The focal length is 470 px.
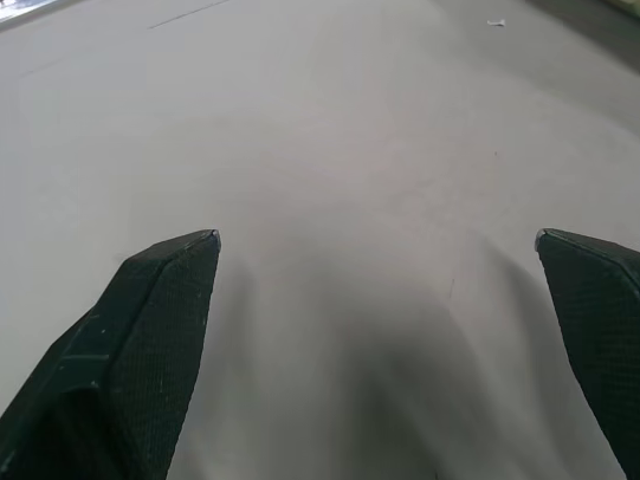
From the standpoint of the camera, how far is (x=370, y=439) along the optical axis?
97 millimetres

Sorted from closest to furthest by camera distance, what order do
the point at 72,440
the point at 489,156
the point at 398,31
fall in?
the point at 72,440
the point at 489,156
the point at 398,31

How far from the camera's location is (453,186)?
0.136 meters

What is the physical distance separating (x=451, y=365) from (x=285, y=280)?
0.154 ft

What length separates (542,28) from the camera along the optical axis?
0.596ft

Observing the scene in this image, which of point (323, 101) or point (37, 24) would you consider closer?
point (323, 101)

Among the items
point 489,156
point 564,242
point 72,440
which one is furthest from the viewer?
point 489,156

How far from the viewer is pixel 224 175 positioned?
0.509ft

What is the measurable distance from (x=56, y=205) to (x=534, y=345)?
0.498ft

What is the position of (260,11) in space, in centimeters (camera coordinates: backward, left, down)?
(-22.9, 2.9, -11.4)

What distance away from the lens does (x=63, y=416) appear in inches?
2.23

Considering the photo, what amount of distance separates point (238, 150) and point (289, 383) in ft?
0.286

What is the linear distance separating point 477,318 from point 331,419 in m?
0.040

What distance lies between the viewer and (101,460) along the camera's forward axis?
62 mm

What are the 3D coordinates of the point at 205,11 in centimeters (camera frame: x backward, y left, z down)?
(-23.8, 5.9, -11.9)

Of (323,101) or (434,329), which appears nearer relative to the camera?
(434,329)

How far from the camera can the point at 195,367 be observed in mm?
92

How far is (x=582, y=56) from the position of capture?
0.166 meters

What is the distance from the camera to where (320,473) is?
9.4 centimetres

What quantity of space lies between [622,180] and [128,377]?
0.132 meters

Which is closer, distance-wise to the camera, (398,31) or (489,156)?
(489,156)

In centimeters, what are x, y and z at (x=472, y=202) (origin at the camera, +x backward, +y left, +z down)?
(-13.1, -4.3, -1.1)

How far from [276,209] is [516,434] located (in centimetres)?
8.6
